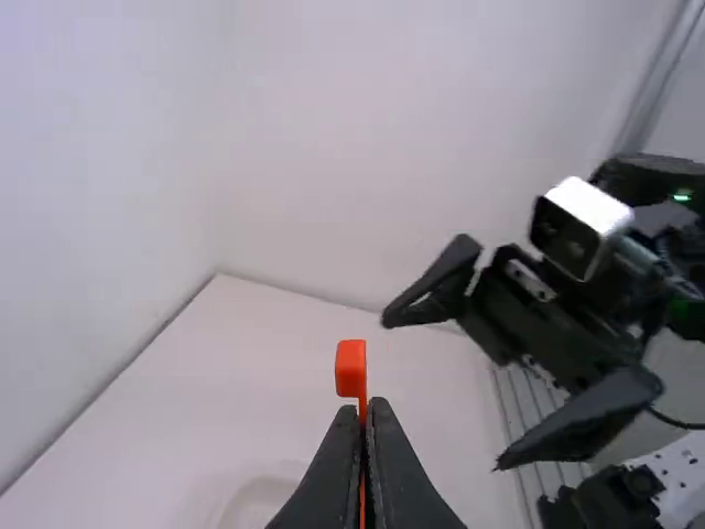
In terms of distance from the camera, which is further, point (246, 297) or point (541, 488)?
point (246, 297)

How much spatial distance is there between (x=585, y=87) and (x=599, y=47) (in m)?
0.068

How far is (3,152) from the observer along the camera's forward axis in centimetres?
42.4

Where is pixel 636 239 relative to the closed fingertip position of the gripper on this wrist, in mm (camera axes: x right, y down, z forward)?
(130, -48, 108)

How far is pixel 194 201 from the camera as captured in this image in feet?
2.852

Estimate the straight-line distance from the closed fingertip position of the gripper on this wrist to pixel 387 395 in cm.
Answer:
73.8

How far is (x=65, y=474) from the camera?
541mm

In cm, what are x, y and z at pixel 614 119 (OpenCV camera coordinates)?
(48.6, -28.8, 82.2)

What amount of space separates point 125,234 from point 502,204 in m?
0.719

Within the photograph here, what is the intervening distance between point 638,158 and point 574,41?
0.626m

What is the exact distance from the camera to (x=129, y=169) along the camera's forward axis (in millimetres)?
631

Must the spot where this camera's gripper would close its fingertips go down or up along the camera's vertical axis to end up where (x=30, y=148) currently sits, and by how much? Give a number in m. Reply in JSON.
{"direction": "up", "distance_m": 0.162}

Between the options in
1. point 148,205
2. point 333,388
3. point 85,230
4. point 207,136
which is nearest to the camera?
point 85,230

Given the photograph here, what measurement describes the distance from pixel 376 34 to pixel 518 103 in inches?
11.95

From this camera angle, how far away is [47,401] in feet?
1.864

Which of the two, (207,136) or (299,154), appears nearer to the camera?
(207,136)

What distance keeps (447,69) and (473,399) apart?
641 mm

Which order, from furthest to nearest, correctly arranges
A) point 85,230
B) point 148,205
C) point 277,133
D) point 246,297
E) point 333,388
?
point 246,297 → point 277,133 → point 333,388 → point 148,205 → point 85,230

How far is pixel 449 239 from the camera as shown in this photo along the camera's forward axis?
0.964 m

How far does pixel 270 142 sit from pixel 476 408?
2.259ft

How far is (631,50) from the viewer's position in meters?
0.770

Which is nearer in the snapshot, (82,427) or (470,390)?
(82,427)

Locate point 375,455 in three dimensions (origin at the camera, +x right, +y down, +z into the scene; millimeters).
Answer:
(2, 30, 69)

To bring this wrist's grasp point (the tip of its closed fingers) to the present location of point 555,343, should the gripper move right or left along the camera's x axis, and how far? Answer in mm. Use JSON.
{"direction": "right", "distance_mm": 114}

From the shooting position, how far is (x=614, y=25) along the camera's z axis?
75.8 cm

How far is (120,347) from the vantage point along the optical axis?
715 millimetres

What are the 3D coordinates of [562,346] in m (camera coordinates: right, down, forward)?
(0.117, 0.045, 0.250)
